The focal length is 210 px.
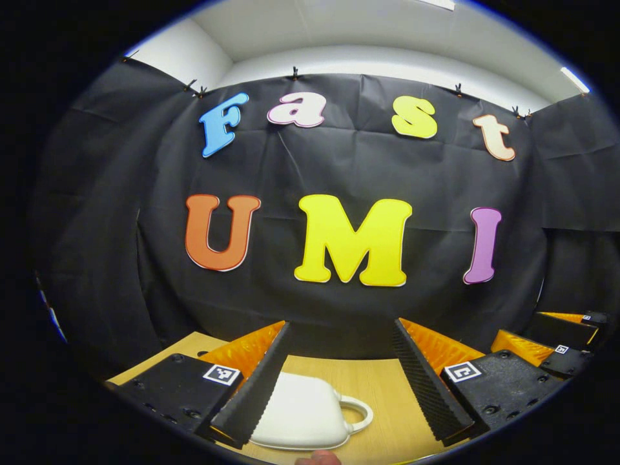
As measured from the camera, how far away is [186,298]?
66.0 centimetres

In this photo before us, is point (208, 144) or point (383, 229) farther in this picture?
point (208, 144)

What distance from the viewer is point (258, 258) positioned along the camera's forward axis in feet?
2.028

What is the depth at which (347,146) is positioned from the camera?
59.2 cm

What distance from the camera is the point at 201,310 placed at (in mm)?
651

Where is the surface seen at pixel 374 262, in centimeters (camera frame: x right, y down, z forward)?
(18.3, 9.8, 55.7)

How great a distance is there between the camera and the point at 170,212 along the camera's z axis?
2.212ft

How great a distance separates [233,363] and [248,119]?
84.6cm

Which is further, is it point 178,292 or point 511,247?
point 178,292

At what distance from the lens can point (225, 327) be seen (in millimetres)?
635

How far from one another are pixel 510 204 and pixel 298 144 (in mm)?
814

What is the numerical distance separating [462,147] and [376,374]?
0.952 m

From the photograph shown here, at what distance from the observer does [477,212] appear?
1.648 ft

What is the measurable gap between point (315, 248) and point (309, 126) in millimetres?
467

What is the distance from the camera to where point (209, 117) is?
70.2 cm

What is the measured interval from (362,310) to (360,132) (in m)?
0.646

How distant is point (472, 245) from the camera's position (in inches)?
19.85

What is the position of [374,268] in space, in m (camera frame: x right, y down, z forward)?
(0.182, 0.120, 0.557)

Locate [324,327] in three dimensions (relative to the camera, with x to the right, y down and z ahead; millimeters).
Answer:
(35, 335, 578)

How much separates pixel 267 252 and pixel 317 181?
0.936ft

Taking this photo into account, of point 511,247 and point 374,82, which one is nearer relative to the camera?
point 511,247
